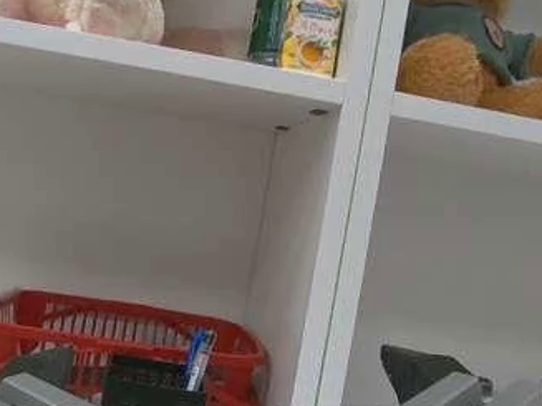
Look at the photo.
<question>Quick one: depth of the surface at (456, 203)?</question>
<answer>approx. 0.776 metres</answer>
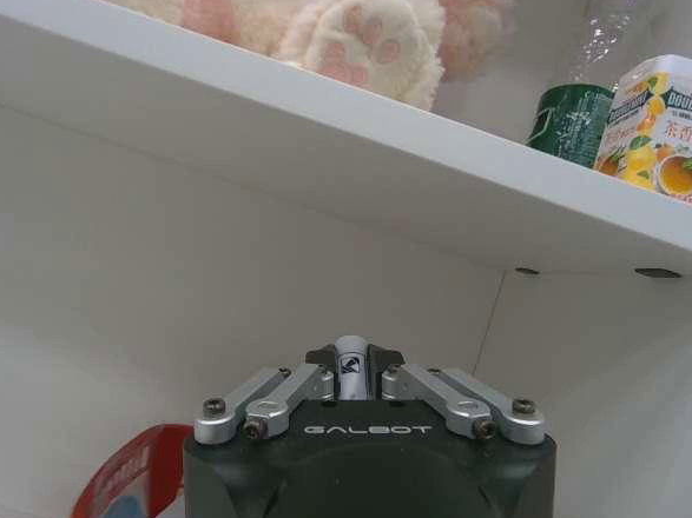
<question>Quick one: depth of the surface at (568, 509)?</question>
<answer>approx. 0.252 metres</answer>
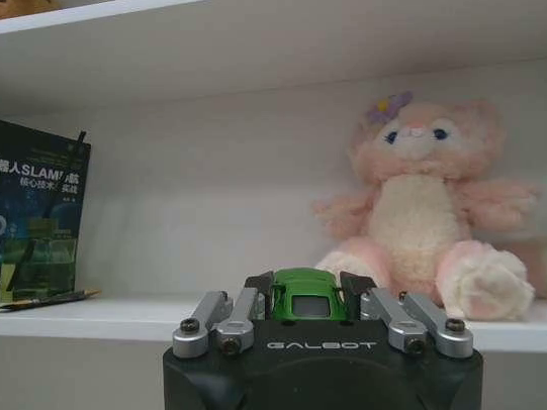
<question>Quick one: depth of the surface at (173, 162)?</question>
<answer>approx. 0.668 metres</answer>
